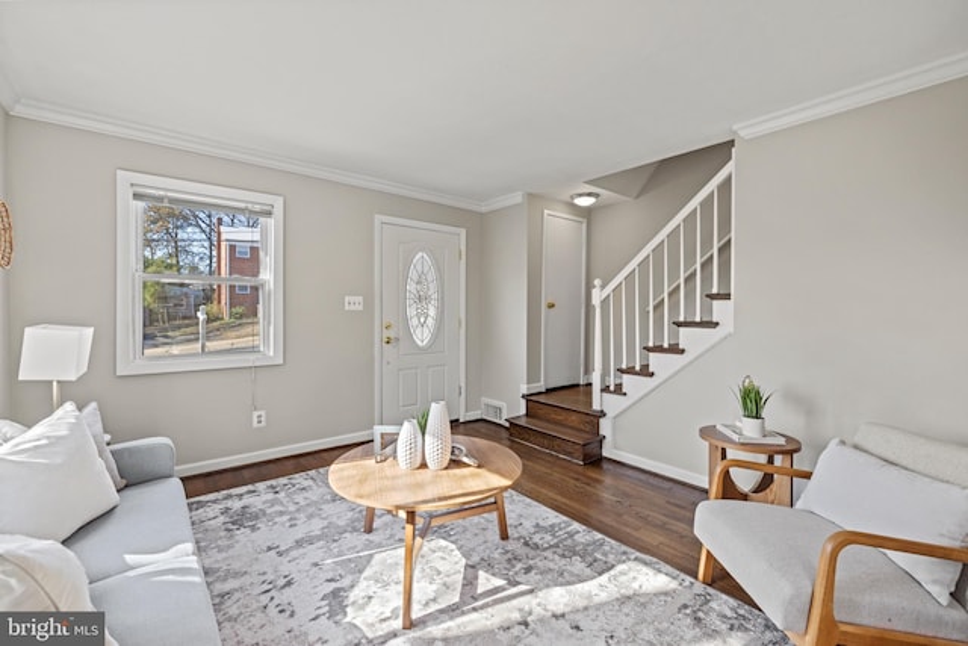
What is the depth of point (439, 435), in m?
2.141
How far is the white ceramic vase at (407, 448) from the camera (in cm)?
214.3
